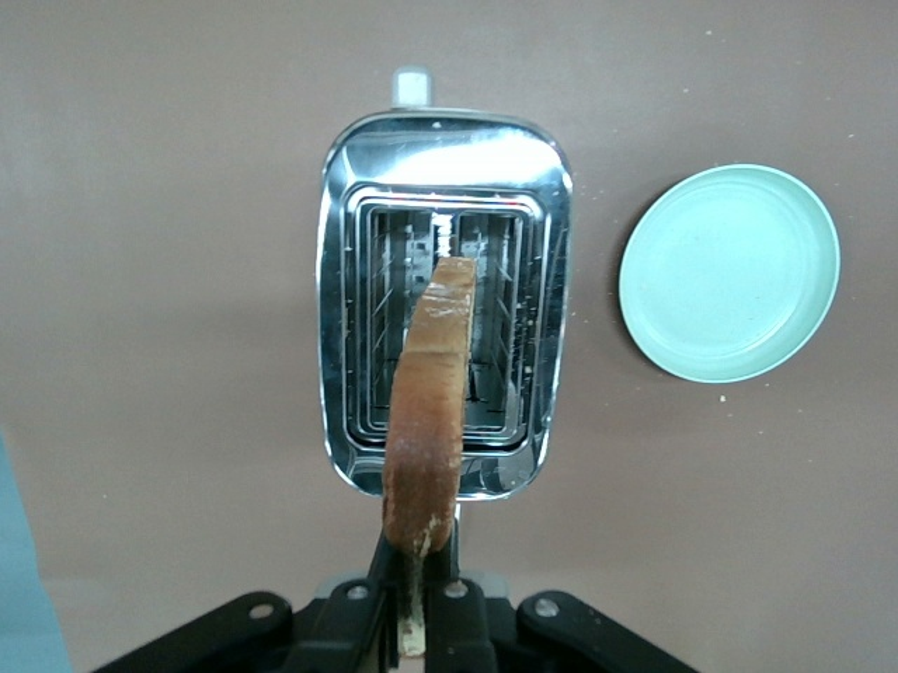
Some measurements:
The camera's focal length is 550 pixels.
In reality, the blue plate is 19.8cm wide.
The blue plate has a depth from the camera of 50.3cm.
